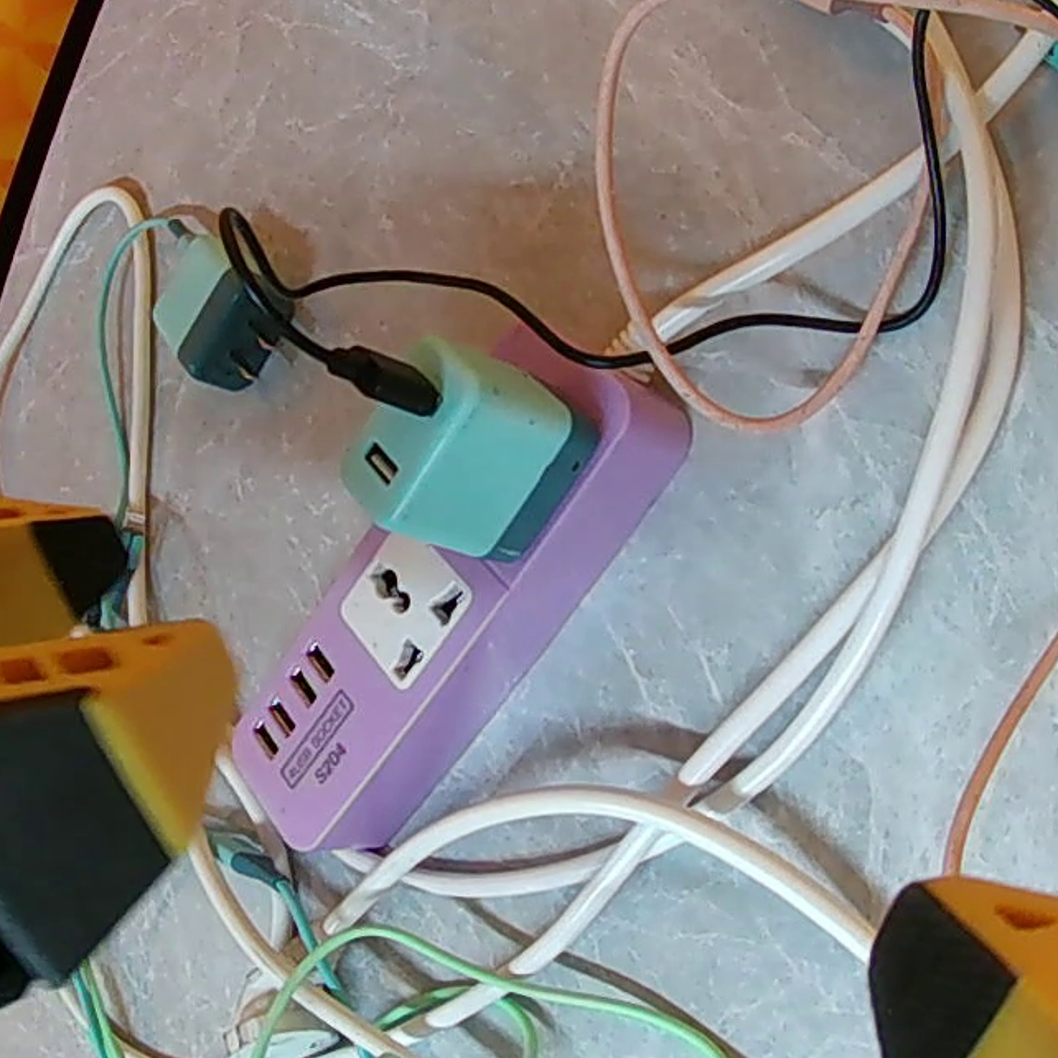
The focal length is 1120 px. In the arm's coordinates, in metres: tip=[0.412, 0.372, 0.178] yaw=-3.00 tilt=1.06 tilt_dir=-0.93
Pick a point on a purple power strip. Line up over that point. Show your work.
Purple power strip: pixel (360, 755)
Where the gripper would land: (895, 827)
Offset right in the image ≈ -0.133 m
Offset up in the image ≈ 0.028 m
Image right, in the arm's axes = (cos(yaw), sin(yaw)) = (cos(-3.00), sin(-3.00)) = (-0.990, -0.141)
Image up, in the arm's axes = (-sin(yaw), cos(yaw)) = (0.141, -0.990)
Move = offset right * image right + offset up * image up = -0.133 * (-0.990, -0.141) + 0.028 * (0.141, -0.990) = (0.136, -0.009) m
New position = tip + move = (0.412, 0.372) + (0.136, -0.009) = (0.548, 0.363) m
Distance to move = sqrt(0.136^2 + (-0.009)^2) = 0.136 m
Already lined up (within 0.02 m)? 0.136 >= 0.02, so no
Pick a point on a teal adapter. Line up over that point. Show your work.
Teal adapter: pixel (470, 475)
Where the gripper would land: (895, 827)
Offset right in the image ≈ -0.067 m
Offset up in the image ≈ 0.082 m
Image right, in the arm's axes = (cos(yaw), sin(yaw)) = (cos(-3.00), sin(-3.00)) = (-0.990, -0.141)
Image up, in the arm's axes = (-sin(yaw), cos(yaw)) = (0.141, -0.990)
Move = offset right * image right + offset up * image up = -0.067 * (-0.990, -0.141) + 0.082 * (0.141, -0.990) = (0.078, -0.072) m
New position = tip + move = (0.412, 0.372) + (0.078, -0.072) = (0.490, 0.300) m
Distance to move = sqrt(0.078^2 + (-0.072)^2) = 0.106 m
Already lined up (within 0.02 m)? 0.106 >= 0.02, so no
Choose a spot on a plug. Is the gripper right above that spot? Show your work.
Plug: pixel (221, 333)
Where the gripper would land: (895, 827)
Offset right in the image ≈ -0.200 m
Offset up in the image ≈ 0.173 m
Image right, in the arm's axes = (cos(yaw), sin(yaw)) = (cos(-3.00), sin(-3.00)) = (-0.990, -0.141)
Image up, in the arm's axes = (-sin(yaw), cos(yaw)) = (0.141, -0.990)
Move = offset right * image right + offset up * image up = -0.200 * (-0.990, -0.141) + 0.173 * (0.141, -0.990) = (0.222, -0.143) m
New position = tip + move = (0.412, 0.372) + (0.222, -0.143) = (0.634, 0.229) m
Distance to move = sqrt(0.222^2 + (-0.143)^2) = 0.264 m
Lined up (within 0.02 m)? 0.264 >= 0.02, so no
